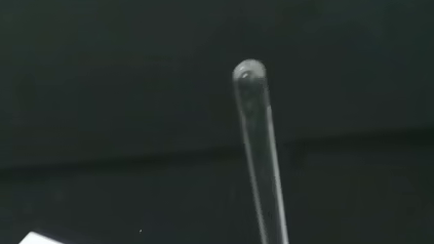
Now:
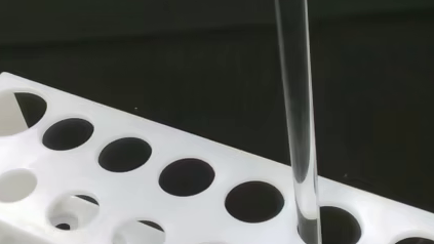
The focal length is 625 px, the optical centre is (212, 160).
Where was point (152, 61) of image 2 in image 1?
[155, 182]
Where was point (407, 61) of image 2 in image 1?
[384, 182]
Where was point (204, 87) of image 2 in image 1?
[203, 209]
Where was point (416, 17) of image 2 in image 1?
[390, 137]
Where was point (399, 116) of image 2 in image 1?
[377, 239]
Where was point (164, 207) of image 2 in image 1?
out of view
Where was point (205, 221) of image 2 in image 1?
out of view
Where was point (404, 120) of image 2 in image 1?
[382, 243]
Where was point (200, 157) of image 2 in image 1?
out of view
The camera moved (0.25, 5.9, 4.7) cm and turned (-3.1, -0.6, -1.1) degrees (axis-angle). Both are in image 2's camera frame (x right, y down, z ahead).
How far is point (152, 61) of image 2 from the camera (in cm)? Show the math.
Match in image 1: (155, 182)
Lens distortion: small
With the camera's turn undone = (155, 182) rotated by (3.1, 0.6, 1.1) degrees = (162, 147)
Shift in y = 147 − 61 = 86 px
Pixels from centre = 147 − 160 = -13 px
Depth = (focal length × move down − pixels from centre × move ahead) / shift = (625 × 5.9 − (-13) × 4.7) / 86 = (3687.5 − (-61.1)) / 86 = 3748.6 / 86 = 43.6 cm
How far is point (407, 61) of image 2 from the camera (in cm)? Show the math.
Match in image 1: (384, 182)
Lens distortion: small
With the camera's turn undone = (384, 182) rotated by (3.1, 0.6, 1.1) degrees = (391, 152)
Shift in y = 152 − 61 = 91 px
Pixels from centre = 152 − 160 = -8 px
Depth = (focal length × move down − pixels from centre × move ahead) / shift = (625 × 5.9 − (-8) × 4.7) / 91 = (3687.5 − (-37.6)) / 91 = 3725.1 / 91 = 40.9 cm
